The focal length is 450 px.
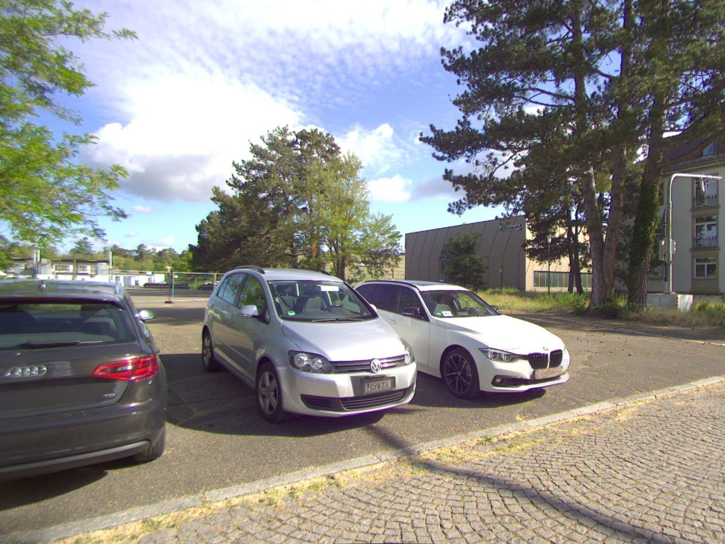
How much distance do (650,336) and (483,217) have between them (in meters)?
52.6

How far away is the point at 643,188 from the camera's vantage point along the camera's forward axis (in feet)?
57.5

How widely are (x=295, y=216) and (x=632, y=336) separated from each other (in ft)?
116

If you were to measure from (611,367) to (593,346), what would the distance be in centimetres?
236

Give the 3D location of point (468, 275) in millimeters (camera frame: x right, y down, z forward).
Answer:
(11293, 373, 47036)

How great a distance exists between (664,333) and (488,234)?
50682 mm

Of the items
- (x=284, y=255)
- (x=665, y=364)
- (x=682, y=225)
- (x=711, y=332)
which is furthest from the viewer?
(x=284, y=255)

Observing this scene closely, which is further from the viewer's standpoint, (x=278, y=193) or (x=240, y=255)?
(x=278, y=193)

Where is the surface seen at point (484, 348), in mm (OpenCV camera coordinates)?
(1542, 930, 5572)

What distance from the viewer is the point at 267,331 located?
497 centimetres

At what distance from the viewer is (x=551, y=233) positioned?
44.5m

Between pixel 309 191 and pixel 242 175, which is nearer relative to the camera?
pixel 309 191

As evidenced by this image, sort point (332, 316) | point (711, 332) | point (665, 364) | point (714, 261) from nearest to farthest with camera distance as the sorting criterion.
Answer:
point (332, 316) → point (665, 364) → point (711, 332) → point (714, 261)

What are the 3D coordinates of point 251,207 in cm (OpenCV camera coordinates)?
(-1189, -666, 4857)

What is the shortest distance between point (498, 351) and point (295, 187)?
4629cm

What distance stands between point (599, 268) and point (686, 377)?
38.7 feet

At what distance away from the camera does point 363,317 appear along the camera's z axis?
217 inches

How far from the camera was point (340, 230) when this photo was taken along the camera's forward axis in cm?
4557

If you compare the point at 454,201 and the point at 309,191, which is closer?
the point at 454,201

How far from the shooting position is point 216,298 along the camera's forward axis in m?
6.92

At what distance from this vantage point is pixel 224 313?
6.13 metres

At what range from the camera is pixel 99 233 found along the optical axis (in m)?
14.4

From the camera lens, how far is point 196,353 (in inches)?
317
